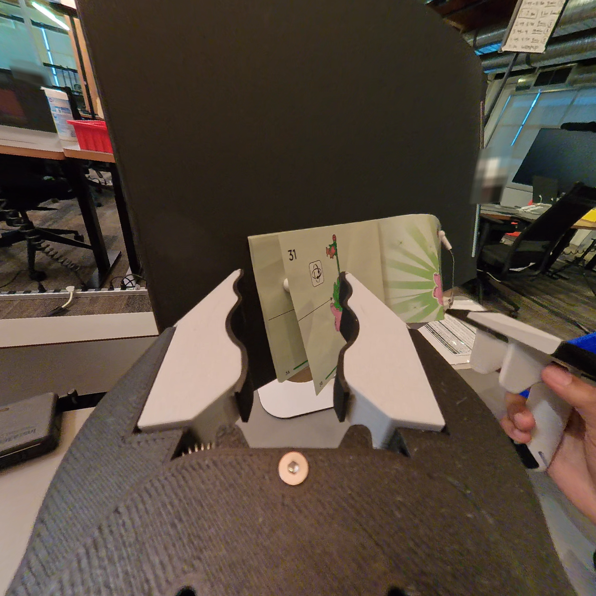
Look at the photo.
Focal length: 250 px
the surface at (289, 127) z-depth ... 0.16 m
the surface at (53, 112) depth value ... 1.27 m
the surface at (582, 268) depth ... 3.70 m
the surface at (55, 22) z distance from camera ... 3.64 m
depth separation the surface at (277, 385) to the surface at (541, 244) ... 1.50 m
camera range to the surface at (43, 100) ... 1.51 m
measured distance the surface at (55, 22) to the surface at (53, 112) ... 4.50 m
